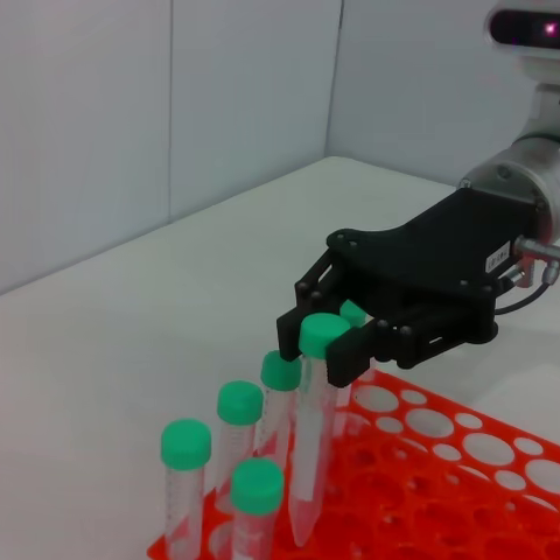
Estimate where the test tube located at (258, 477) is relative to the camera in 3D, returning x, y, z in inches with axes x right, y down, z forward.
(-0.3, 3.1, 11.2)

